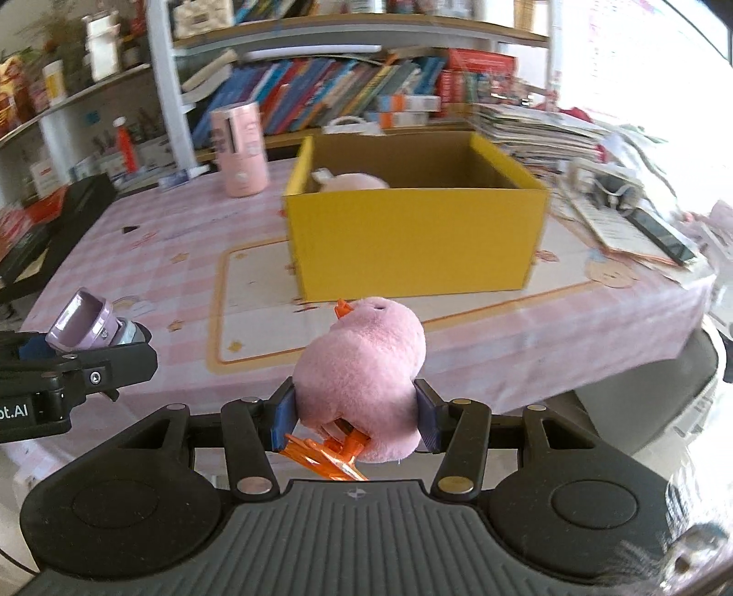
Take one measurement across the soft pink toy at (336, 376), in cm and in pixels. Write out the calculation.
Actual span ≈ 4.3 cm
Edges: (293, 374), (412, 382)
Apparent span = √((412 - 293)² + (382 - 374)²) = 119 px
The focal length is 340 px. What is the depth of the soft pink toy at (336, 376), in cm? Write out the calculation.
Depth = focal length · actual span / apparent span = 340 · 4.3 / 119 = 12.3 cm
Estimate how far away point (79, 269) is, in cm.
44.1
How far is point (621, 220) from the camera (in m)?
0.444
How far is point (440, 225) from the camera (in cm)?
28.8
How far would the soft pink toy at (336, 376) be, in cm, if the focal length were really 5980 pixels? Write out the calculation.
Depth = focal length · actual span / apparent span = 5980 · 4.3 / 119 = 216.1 cm
